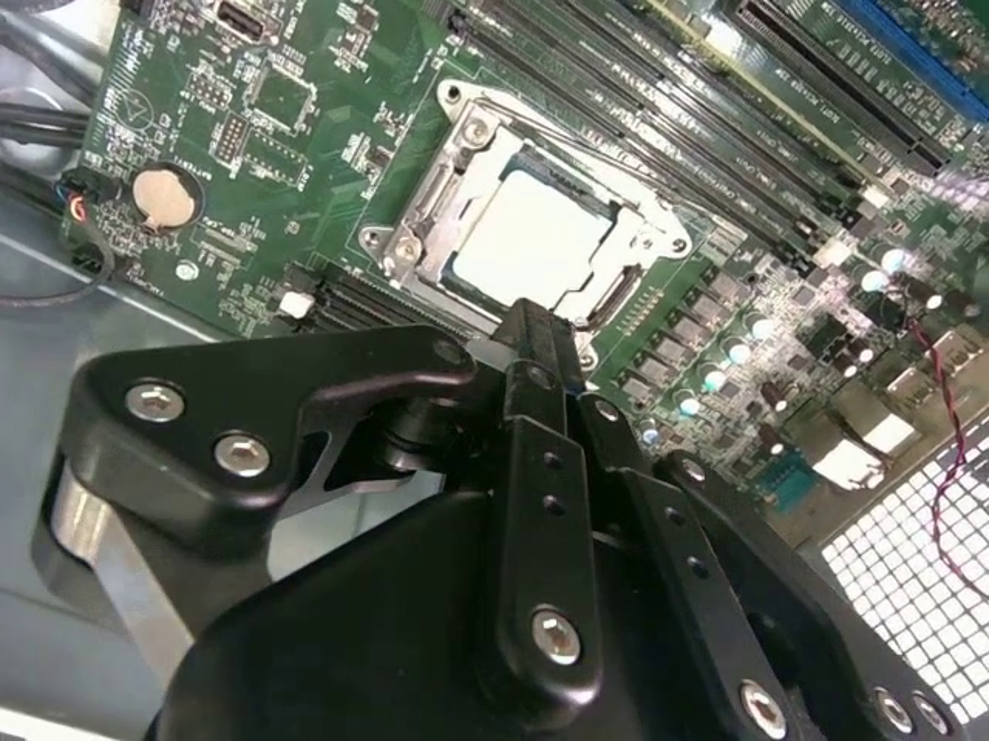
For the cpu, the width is 4 centimeters.
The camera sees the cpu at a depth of 21 centimeters.
